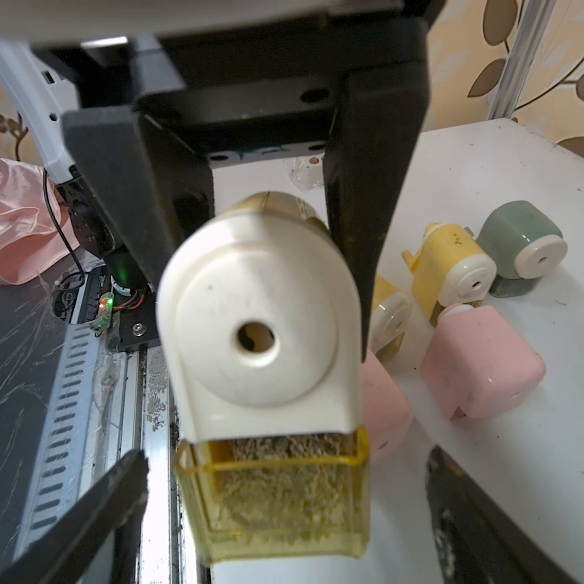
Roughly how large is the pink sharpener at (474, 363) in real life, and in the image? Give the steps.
Real span: about 8.3 cm
Endpoints: (437, 400), (512, 327)
Span in the image = sqrt((512 - 437)^2 + (400 - 327)^2) = 105 px
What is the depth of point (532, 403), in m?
0.288
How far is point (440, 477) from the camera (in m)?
0.085
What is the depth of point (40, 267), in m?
0.435
